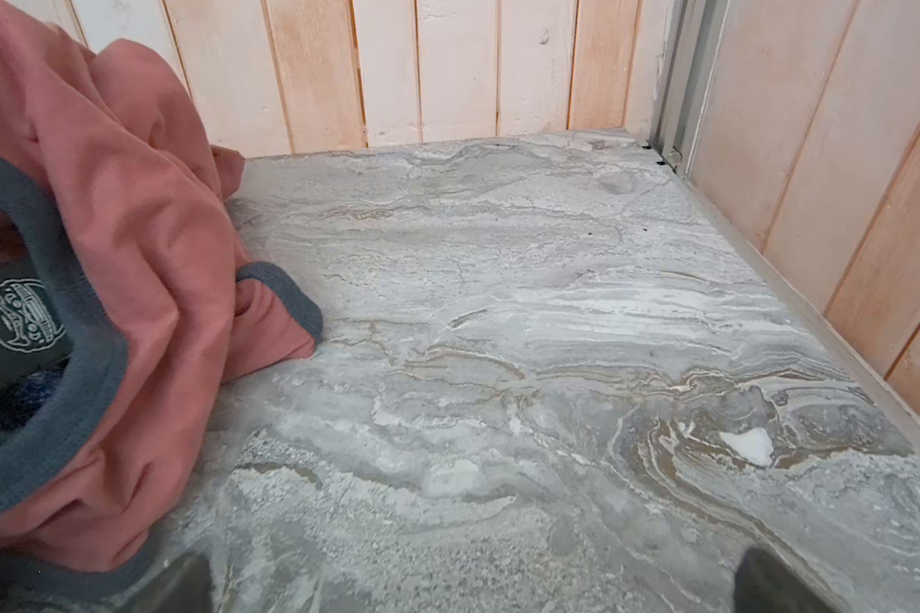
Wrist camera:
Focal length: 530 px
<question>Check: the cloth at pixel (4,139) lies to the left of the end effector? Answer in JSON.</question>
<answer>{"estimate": true}</answer>
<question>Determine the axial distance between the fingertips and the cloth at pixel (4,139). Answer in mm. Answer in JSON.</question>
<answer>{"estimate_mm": 124}</answer>
